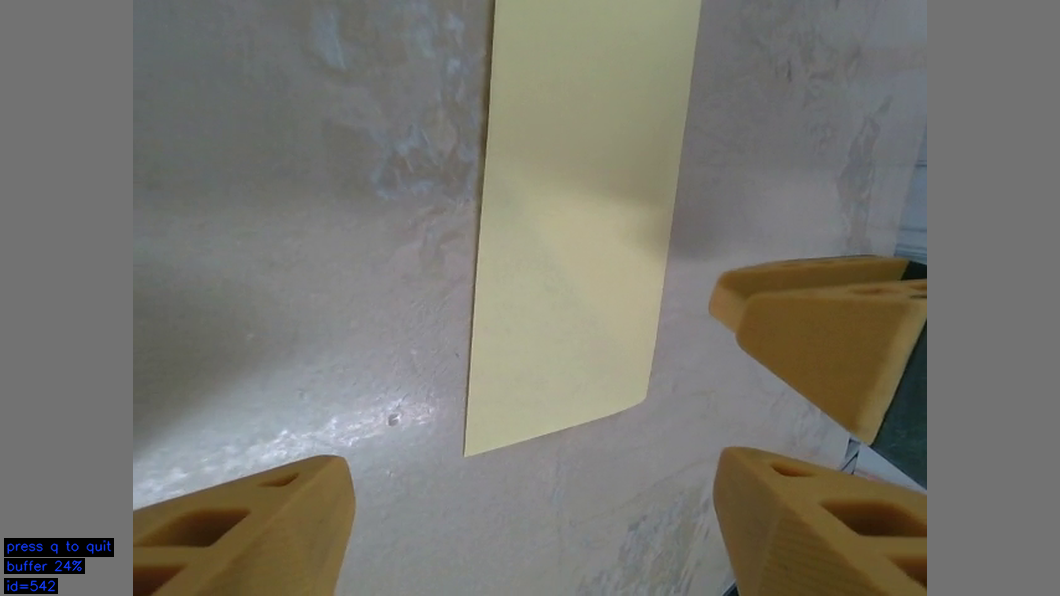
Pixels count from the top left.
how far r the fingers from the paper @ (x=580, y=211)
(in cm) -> about 10.4 centimeters
